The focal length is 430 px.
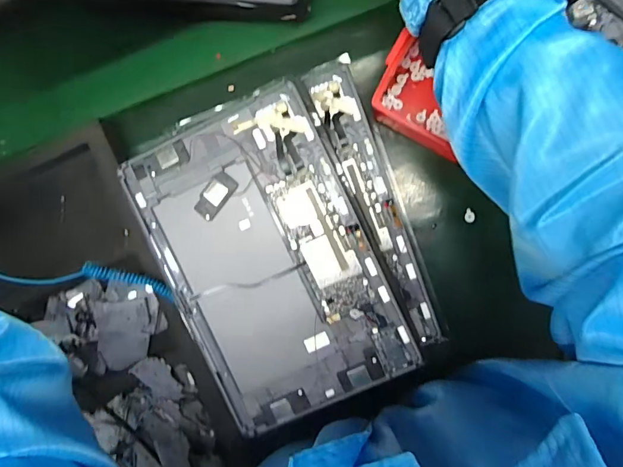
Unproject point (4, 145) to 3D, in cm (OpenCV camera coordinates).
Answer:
(-33.3, -9.5, 47.1)

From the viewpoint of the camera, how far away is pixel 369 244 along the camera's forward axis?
351 millimetres

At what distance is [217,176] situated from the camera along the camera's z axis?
364 mm

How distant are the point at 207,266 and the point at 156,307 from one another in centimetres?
10.6

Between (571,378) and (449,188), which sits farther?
(449,188)

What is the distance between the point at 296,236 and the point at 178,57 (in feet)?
0.78

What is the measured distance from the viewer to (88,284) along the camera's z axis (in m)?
0.45

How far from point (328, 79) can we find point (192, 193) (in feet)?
0.51

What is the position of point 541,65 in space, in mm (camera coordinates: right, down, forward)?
(134, -98, 253)

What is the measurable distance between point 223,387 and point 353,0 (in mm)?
380

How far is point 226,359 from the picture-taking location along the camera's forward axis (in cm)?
37.4

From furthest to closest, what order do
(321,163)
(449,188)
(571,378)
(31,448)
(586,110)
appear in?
(449,188) → (321,163) → (31,448) → (586,110) → (571,378)

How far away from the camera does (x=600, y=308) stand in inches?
7.91

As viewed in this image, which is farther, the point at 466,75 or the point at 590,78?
the point at 466,75

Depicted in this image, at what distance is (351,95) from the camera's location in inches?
14.76

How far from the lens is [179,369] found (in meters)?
0.44

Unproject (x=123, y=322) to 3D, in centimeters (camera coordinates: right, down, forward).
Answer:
(-18.3, 8.7, 42.5)

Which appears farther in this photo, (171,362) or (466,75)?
(171,362)

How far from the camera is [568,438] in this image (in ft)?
0.59

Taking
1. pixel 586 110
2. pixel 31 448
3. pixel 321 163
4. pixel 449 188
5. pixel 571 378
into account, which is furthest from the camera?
pixel 449 188

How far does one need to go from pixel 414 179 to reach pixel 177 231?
0.759ft

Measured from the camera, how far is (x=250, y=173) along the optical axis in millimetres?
361

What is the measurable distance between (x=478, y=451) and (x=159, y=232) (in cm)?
28.6
